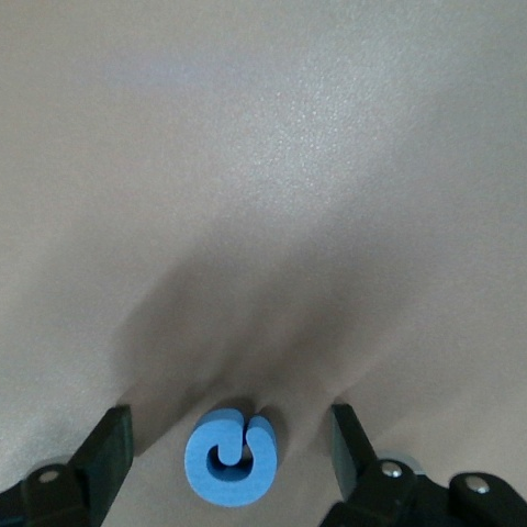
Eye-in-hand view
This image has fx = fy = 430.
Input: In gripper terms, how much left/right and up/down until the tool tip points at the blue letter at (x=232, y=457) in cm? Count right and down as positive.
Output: (+0.2, +0.3)
